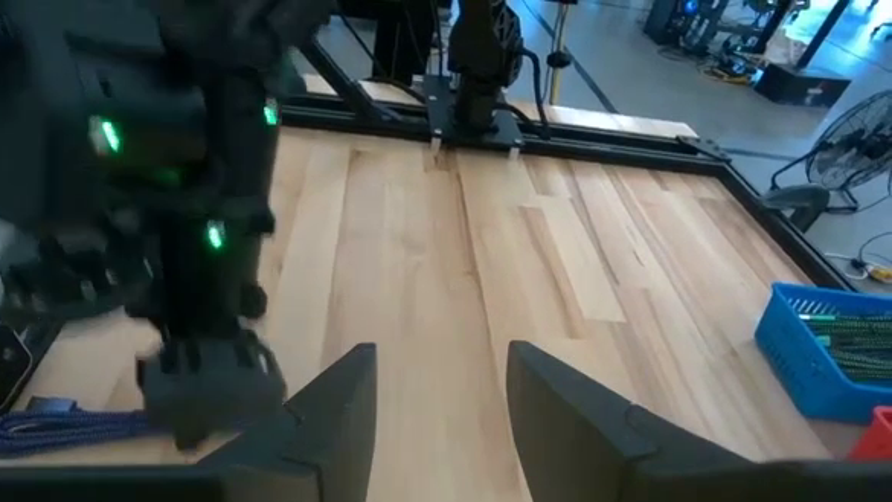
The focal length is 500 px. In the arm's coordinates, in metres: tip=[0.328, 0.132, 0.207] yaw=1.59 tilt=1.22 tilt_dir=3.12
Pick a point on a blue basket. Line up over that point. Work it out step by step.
Blue basket: pixel (828, 397)
Where the gripper would land: below the picture
Gap right in the picture ~ 0.341 m
Gap up in the picture ~ 0.155 m
Picture right, in the arm's axes = (cos(yaw), sin(yaw)) = (cos(1.59), sin(1.59)) = (-0.019, 1.000)
Picture up, in the arm's axes = (-sin(yaw), cos(yaw)) = (-1.000, -0.019)
Move = gap right * picture right + gap up * picture up = 0.341 * (-0.019, 1.000) + 0.155 * (-1.000, -0.019) = (-0.161, 0.338) m
Target = tip + move = (0.328, 0.132) + (-0.161, 0.338) = (0.167, 0.470) m
Distance to move = sqrt((-0.161)**2 + 0.338**2) = 0.374 m
Lined up to begin with (within 0.02 m)? 0.374 >= 0.02, so no
